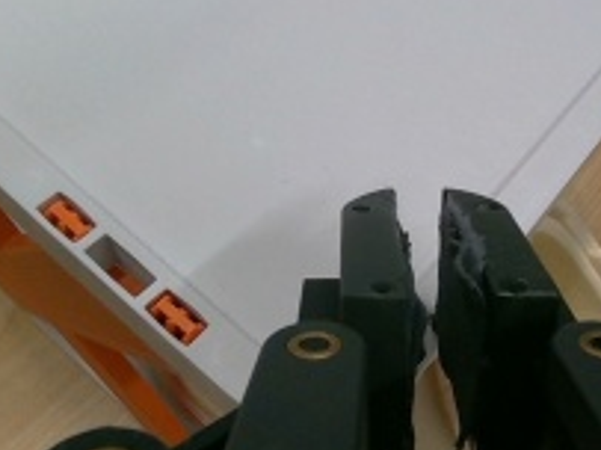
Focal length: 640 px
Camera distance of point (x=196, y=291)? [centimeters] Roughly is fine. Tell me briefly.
Estimated at 11 centimetres.
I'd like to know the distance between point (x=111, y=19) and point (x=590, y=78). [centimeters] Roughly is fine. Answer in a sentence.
I get 10 centimetres.
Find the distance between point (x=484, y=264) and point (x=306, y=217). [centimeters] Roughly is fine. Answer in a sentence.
That's roughly 3 centimetres.
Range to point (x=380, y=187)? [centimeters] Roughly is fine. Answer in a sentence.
Point (x=380, y=187) sits about 10 centimetres away.
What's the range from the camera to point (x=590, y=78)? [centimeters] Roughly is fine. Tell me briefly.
Around 14 centimetres.
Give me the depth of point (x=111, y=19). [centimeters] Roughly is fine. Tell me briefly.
Close to 14 centimetres.
